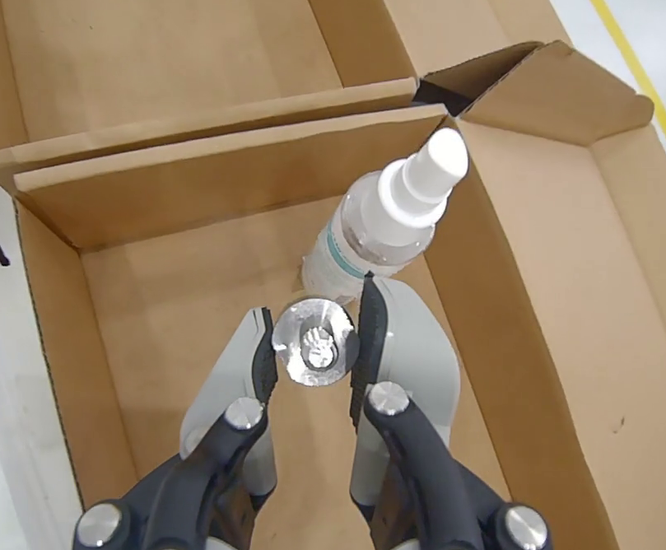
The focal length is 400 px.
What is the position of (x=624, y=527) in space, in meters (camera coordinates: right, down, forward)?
(0.152, 0.131, 0.185)

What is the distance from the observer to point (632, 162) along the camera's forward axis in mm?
338

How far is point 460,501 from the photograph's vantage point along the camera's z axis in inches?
2.58

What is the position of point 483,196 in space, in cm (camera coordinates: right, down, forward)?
(8.1, -4.3, 21.5)

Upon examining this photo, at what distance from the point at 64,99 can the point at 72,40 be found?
0.144 feet

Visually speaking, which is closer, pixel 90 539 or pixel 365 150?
pixel 90 539

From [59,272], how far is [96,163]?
0.054 meters

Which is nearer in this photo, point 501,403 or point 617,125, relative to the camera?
point 501,403

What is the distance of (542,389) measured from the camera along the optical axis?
0.204 metres

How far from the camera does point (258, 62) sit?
27.8 centimetres

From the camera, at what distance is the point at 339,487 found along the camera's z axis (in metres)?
0.218

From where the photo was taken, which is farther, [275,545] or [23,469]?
[275,545]

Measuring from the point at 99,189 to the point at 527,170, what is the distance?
0.239 metres

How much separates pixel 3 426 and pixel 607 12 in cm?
207.5

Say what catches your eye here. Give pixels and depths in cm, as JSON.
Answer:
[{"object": "white nozzle", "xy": [428, 174], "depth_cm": 12.2}]

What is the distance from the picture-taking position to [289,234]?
9.85 inches

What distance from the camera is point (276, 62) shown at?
0.924ft

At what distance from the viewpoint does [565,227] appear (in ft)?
0.841
